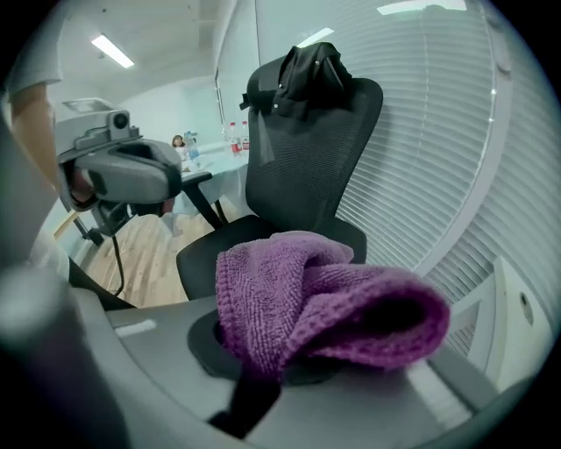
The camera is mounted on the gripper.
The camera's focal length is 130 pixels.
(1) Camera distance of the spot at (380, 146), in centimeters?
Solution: 29.3 cm from the camera.
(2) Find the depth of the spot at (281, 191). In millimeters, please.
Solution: Roughly 490 mm.
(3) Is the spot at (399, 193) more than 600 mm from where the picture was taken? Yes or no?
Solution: no
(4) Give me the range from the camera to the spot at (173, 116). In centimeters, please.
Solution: Looks like 224.9 cm.
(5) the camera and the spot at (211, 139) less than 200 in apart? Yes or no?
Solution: yes
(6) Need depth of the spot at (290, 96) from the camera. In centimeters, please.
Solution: The camera is 29.3 cm from the spot at (290, 96).
